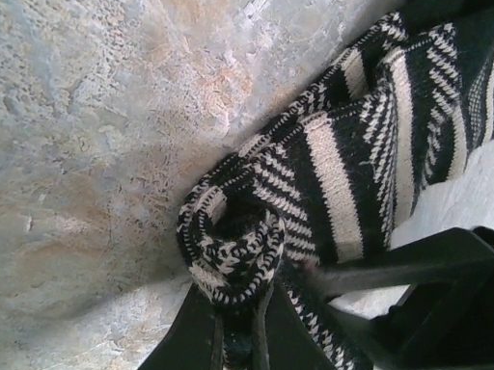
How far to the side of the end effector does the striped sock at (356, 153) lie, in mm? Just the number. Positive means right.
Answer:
37
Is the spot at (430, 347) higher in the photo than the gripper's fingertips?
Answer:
no
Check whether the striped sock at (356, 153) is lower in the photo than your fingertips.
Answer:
no
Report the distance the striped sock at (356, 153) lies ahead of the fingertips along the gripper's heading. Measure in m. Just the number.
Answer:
0.03
